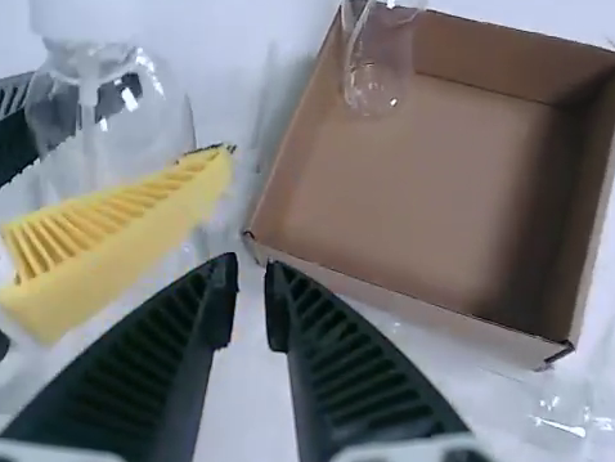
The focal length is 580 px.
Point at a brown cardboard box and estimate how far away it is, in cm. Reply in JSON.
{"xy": [450, 211], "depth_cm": 33.4}
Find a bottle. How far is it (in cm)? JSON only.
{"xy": [382, 79], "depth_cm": 34.1}
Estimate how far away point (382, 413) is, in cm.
8.9
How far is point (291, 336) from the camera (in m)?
0.112
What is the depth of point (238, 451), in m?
0.295
